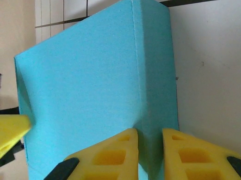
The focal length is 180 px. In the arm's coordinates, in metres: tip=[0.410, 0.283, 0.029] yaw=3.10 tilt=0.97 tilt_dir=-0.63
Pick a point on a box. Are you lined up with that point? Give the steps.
Box: pixel (83, 97)
Spot straight below the gripper: (177, 130)
Gap right in the image ≈ -0.052 m
Gap up in the image ≈ 0.018 m
Image right, in the arm's axes = (cos(yaw), sin(yaw)) = (cos(3.10), sin(3.10)) = (-0.999, 0.042)
Image up, in the arm's axes = (-sin(yaw), cos(yaw)) = (-0.042, -0.999)
Move = gap right * image right + gap up * image up = -0.052 * (-0.999, 0.042) + 0.018 * (-0.042, -0.999) = (0.051, -0.020) m
New position = tip + move = (0.410, 0.283) + (0.051, -0.020) = (0.461, 0.263) m
Distance to move = sqrt(0.051^2 + (-0.020)^2) = 0.055 m
Lined up (within 0.02 m)? 0.055 >= 0.02, so no
